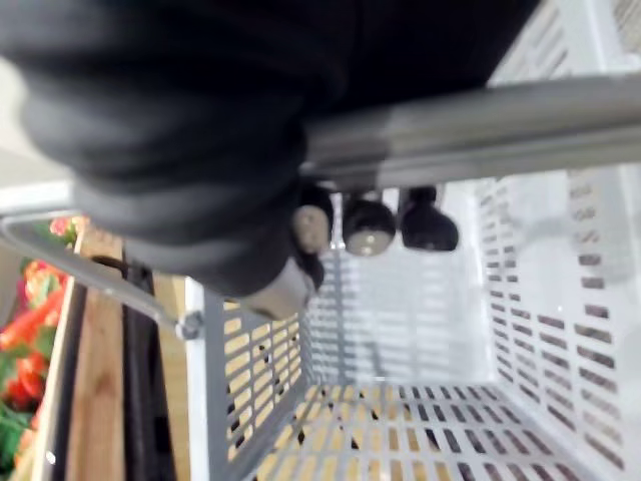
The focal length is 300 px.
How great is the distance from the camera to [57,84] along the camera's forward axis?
0.039m

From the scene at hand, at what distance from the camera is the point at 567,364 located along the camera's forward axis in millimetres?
200

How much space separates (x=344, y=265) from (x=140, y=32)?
331 mm

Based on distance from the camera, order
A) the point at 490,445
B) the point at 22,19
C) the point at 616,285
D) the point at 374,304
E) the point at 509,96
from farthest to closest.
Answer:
the point at 374,304
the point at 490,445
the point at 616,285
the point at 509,96
the point at 22,19

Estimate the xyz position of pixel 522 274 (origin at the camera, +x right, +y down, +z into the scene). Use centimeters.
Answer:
(17.2, 1.8, 24.8)

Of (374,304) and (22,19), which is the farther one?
(374,304)

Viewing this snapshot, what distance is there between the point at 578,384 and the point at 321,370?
0.787 ft

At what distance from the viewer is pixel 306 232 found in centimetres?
8.4

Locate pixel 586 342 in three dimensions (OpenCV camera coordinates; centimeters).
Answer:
(16.4, 5.4, 17.9)

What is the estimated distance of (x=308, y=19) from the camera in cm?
4.3

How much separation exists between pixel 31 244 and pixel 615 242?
0.271 meters

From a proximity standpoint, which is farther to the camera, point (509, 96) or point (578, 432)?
point (578, 432)

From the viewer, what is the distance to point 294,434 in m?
0.265

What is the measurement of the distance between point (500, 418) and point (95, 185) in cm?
31.8

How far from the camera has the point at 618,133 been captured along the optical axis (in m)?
0.056

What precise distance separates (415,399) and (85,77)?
34.4 centimetres

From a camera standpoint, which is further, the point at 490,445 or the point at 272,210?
the point at 490,445

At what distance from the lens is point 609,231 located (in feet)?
0.498

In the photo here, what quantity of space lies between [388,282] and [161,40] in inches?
13.13

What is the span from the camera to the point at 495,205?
0.283 meters

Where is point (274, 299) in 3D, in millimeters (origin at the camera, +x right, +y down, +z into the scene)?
(-11, 13, 86)

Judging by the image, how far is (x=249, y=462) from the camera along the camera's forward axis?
0.223 meters

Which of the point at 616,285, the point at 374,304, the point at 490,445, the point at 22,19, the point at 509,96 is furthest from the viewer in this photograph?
the point at 374,304
